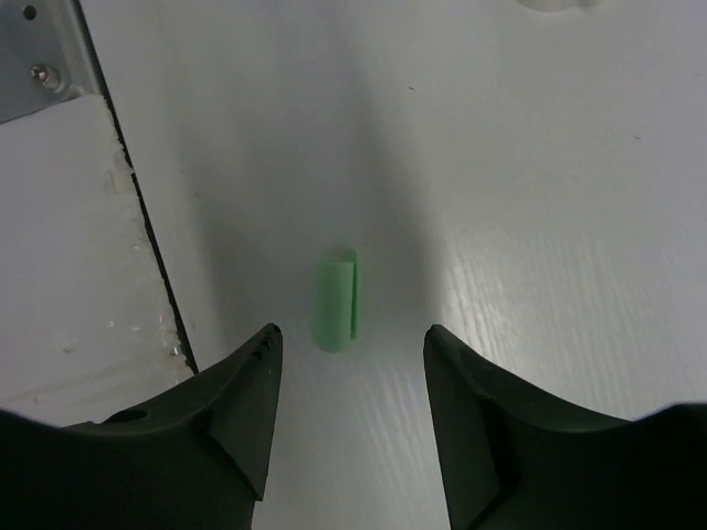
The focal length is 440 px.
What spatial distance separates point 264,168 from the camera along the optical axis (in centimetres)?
19.8

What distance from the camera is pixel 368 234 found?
0.20 m

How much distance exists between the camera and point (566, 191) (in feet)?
0.61

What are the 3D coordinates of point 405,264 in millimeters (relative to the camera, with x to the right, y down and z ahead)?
(21, -2, 196)

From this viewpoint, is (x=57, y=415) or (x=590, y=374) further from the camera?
(x=57, y=415)

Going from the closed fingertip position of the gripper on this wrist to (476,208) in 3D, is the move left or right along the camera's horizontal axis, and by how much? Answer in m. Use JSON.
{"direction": "right", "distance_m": 0.054}

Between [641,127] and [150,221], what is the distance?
222mm

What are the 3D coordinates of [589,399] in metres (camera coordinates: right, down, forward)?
(0.104, 0.059, 0.194)

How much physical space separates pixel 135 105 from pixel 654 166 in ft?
0.76

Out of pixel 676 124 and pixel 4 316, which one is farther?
pixel 4 316

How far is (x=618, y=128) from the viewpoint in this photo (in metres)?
0.18

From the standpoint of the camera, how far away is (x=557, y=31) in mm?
182

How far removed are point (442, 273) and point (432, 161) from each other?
0.05 m

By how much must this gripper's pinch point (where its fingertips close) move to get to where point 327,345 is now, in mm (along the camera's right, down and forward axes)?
(-12, 10, 41)

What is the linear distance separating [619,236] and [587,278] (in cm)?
2.2

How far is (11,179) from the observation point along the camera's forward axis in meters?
0.20

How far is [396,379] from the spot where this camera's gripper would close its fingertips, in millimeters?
62

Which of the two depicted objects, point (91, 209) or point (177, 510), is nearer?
point (177, 510)

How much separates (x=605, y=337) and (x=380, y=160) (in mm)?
127

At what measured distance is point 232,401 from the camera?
0.09 meters

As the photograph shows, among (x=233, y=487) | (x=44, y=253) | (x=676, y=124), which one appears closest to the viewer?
(x=233, y=487)

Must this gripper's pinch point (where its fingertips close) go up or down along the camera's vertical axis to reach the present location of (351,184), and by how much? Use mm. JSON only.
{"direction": "up", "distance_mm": 61}

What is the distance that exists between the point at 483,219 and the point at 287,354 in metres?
0.11

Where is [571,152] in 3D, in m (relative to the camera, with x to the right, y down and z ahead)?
(0.092, -0.050, 0.186)

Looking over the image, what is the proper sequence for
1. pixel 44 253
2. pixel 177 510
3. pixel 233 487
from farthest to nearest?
1. pixel 44 253
2. pixel 233 487
3. pixel 177 510

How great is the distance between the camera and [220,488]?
8.1cm

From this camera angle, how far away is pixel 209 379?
0.315ft
